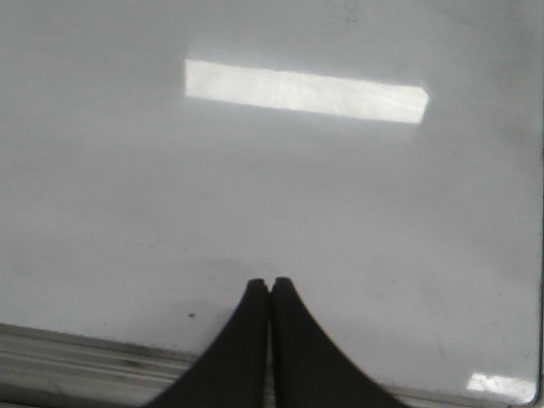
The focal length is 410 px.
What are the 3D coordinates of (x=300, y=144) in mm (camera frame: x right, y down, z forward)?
(11, -21, 176)

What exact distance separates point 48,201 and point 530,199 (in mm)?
197

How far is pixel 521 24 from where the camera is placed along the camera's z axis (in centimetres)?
19.8

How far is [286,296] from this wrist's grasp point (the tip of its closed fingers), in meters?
0.018

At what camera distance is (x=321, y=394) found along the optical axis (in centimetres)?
6.4

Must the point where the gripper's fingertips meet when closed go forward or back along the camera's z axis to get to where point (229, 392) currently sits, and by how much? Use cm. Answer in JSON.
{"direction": "back", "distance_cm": 5.2}

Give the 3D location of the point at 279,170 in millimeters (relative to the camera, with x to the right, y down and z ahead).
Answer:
(2, -10, 173)

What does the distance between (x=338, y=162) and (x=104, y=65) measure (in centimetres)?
10.4

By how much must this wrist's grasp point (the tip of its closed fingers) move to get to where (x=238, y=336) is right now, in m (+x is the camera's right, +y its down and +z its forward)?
(-0.008, -0.004, -0.034)

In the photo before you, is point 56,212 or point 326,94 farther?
point 326,94

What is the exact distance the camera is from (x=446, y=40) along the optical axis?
0.628ft

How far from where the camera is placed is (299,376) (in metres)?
0.069

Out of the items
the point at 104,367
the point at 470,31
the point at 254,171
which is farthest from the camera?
the point at 470,31

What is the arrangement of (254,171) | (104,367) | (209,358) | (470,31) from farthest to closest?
(470,31)
(254,171)
(104,367)
(209,358)

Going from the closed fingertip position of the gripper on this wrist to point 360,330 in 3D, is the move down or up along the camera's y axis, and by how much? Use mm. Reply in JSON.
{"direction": "down", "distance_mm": 21}

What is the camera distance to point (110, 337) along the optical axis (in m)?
0.150

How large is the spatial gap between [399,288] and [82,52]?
16.1cm

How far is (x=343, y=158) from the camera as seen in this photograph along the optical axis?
0.177m

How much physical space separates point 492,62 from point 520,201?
6.4 cm

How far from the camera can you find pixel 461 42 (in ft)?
0.630

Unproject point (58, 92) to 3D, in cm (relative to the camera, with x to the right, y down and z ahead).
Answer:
(-8.6, -4.1, 16.6)

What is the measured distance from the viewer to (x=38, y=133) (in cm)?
16.3

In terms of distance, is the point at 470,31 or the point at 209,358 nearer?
the point at 209,358

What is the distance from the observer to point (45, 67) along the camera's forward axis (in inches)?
6.56

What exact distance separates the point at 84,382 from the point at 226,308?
53 millimetres

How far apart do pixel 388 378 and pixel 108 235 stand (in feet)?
0.391

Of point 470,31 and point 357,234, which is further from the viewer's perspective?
point 470,31
